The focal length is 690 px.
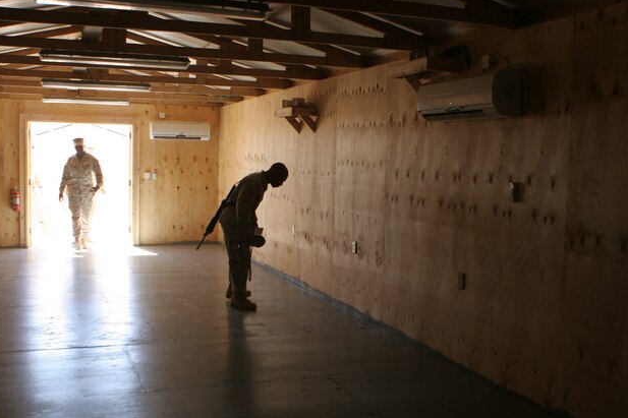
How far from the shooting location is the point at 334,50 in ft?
19.8

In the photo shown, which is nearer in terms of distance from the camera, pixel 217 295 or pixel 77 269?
pixel 217 295

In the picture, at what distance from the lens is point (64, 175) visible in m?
10.7

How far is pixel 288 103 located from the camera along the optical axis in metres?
7.16

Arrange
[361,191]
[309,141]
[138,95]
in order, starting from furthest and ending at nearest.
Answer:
[138,95] → [309,141] → [361,191]

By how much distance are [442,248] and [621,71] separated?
6.27 feet

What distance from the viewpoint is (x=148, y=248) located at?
10724mm

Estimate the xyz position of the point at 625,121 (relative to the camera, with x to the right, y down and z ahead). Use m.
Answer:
(1.54, -0.43, 3.39)

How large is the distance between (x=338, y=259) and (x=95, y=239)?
656 cm

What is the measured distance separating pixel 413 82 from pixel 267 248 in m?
4.33

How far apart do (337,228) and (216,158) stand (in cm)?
519

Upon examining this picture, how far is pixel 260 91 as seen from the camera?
8938 mm

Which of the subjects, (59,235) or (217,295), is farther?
(59,235)

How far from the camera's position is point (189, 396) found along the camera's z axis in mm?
4143

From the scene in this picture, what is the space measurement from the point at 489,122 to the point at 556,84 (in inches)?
24.6

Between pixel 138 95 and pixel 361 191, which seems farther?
pixel 138 95

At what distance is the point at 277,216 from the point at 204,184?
328 cm

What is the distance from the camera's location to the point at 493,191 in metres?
4.39

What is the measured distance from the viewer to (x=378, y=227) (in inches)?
232

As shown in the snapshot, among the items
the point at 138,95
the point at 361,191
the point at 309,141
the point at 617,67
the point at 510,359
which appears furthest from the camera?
the point at 138,95

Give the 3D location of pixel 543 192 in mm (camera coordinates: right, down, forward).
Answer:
(1320, -94, 3946)

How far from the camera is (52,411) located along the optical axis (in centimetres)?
383

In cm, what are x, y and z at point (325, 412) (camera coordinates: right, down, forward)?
(6, 117, 394)
